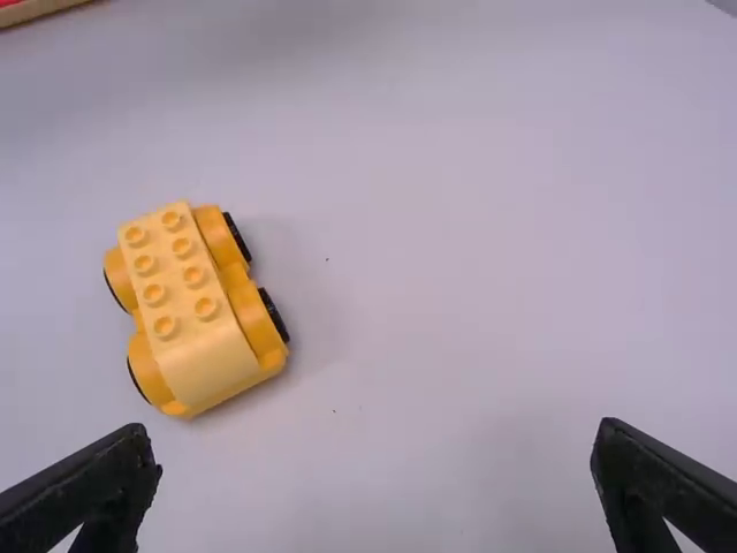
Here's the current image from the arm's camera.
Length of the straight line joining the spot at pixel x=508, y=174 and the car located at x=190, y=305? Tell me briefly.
Looks like 0.175 m.

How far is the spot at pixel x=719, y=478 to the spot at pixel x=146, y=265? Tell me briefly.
Just about 0.187 m.

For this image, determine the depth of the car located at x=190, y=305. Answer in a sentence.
That's 0.173 m.

